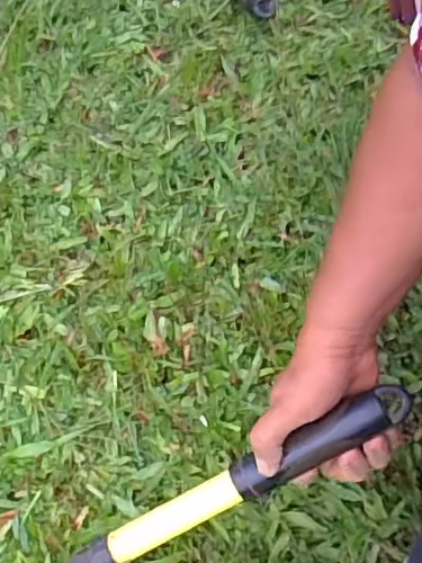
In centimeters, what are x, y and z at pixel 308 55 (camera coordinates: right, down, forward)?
(11.9, -27.7, 77.8)

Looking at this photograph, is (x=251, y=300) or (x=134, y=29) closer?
(x=251, y=300)

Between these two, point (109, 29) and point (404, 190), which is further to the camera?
point (109, 29)

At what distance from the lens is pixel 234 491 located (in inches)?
18.95

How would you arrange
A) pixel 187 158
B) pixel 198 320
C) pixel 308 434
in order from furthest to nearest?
pixel 187 158 > pixel 198 320 > pixel 308 434

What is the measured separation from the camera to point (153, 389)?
2.030 feet

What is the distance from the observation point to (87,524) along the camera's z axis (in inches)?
22.71

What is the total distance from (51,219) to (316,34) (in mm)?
401

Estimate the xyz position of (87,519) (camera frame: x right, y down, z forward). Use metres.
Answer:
(-0.109, 0.206, 0.578)

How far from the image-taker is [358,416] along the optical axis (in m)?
0.46

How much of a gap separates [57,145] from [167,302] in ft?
0.76

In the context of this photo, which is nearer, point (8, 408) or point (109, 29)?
point (8, 408)

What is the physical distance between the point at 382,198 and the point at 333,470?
7.92 inches

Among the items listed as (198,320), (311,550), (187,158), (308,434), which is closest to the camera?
(308,434)

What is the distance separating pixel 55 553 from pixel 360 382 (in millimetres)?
305

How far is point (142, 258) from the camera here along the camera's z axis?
26.40 inches

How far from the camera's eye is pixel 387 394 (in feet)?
1.52

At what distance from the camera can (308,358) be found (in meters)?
0.45

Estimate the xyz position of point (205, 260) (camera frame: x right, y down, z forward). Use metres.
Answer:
(-0.007, -0.023, 0.674)

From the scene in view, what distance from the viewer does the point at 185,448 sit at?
602mm

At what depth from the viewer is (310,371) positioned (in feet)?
1.48

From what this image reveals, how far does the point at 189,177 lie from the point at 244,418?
0.873ft

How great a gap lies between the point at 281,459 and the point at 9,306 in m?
0.33
